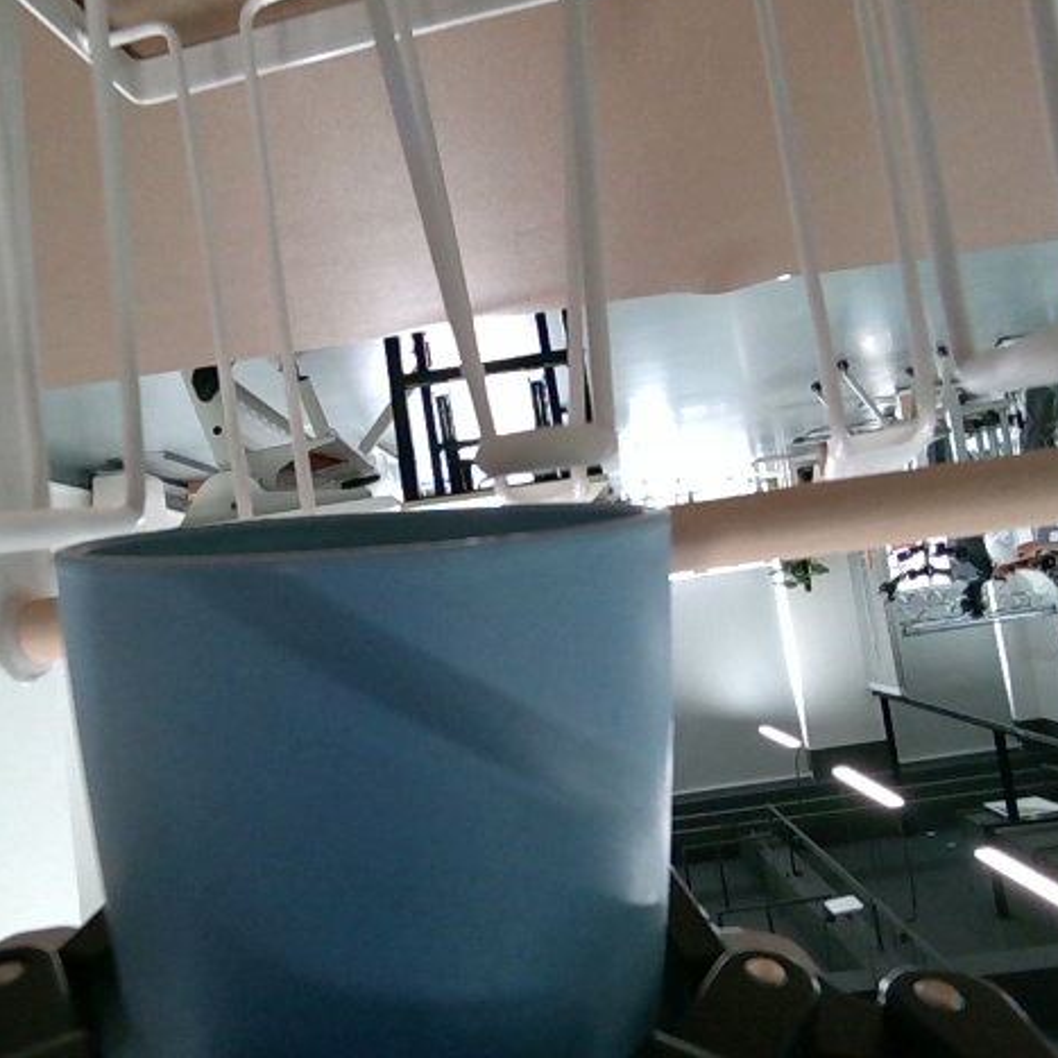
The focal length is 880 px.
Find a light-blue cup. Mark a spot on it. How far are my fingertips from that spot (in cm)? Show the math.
Where the fingertips would meet: pixel (418, 856), depth ≈ 16.4 cm
Light-blue cup: pixel (379, 741), depth ≈ 8.3 cm
Ahead = object depth - fingertip depth = 8.3 - 16.4 = -8.1 cm
Right of the fingertips ≈ 0.1 cm
Down from the fingertips ≈ -4.2 cm
Distance = √(ahead² + right² + down²) = √((-8.1)² + 0.1² + (-4.2)²) = 9.1 cm
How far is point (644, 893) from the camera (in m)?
0.101
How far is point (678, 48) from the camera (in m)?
0.295
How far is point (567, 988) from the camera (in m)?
0.092
